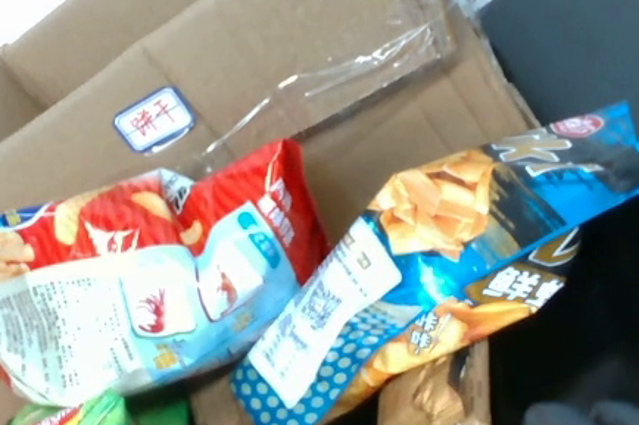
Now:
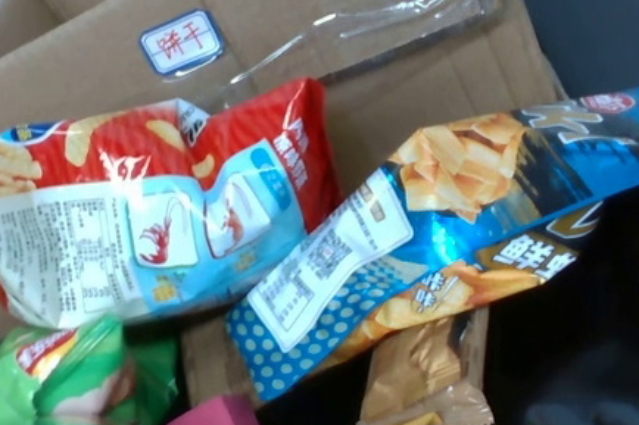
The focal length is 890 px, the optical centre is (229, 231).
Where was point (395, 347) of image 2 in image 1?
[397, 392]
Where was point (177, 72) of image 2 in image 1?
[153, 148]
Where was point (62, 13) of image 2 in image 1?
[41, 98]
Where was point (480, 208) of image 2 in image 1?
[462, 245]
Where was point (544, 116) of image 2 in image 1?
[513, 149]
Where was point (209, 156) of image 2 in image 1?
[196, 222]
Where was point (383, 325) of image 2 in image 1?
[382, 371]
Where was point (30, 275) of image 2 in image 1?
[31, 356]
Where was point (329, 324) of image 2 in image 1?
[328, 375]
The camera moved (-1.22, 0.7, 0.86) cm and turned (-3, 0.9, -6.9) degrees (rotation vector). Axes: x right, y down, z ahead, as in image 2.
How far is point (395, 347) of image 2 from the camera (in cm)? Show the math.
Same point in image 1: (397, 392)
Lens distortion: small
With the camera's turn undone = (397, 392) rotated by (3, -0.9, 6.9) degrees = (364, 362)
Shift in x = 364 - 395 = -31 px
Pixels from centre = 364 - 229 = 135 px
Depth = (focal length * move right - pixels from centre * move ahead) / shift = (890 * (-1.22) - 135 * 0.86) / (-31) = (-1085.8 - 116.1) / (-31) = -1201.9 / (-31) = 38.8 cm
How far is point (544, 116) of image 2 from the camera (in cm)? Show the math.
Same point in image 1: (513, 149)
Lens distortion: small
With the camera's turn undone = (513, 149) rotated by (3, -0.9, 6.9) degrees = (510, 136)
Shift in x = 510 - 544 = -34 px
Pixels from centre = 510 - 229 = 281 px
Depth = (focal length * move right - pixels from centre * move ahead) / shift = (890 * (-1.22) - 281 * 0.86) / (-34) = (-1085.8 - 241.66) / (-34) = -1327.46 / (-34) = 39.0 cm
